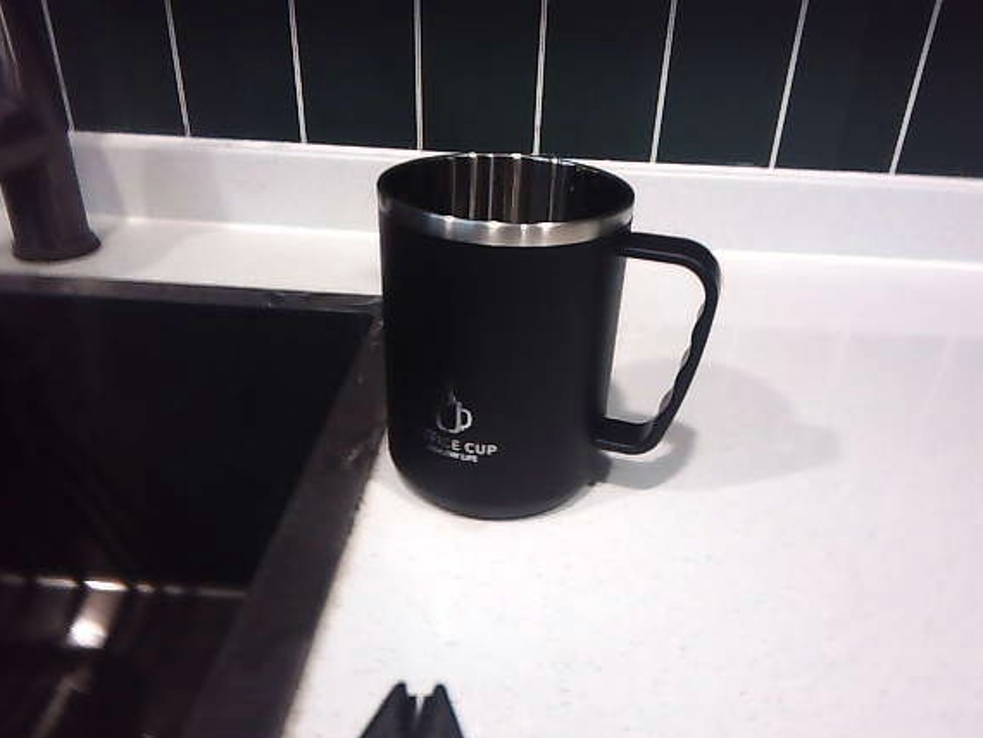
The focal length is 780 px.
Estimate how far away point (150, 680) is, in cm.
45.6
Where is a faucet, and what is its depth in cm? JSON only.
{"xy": [11, 138], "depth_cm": 41.9}
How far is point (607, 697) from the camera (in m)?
0.217
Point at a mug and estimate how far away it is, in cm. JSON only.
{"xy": [504, 249], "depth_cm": 22.2}
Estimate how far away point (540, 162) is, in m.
0.293
